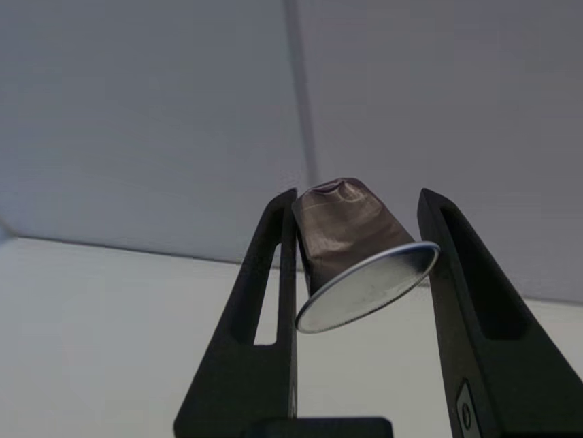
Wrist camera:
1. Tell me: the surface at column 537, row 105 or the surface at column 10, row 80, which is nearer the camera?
surface at column 537, row 105
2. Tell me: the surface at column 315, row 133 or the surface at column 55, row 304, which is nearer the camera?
surface at column 315, row 133
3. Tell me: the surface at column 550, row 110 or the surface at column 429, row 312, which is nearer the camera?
surface at column 550, row 110
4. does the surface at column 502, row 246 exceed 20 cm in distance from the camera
yes
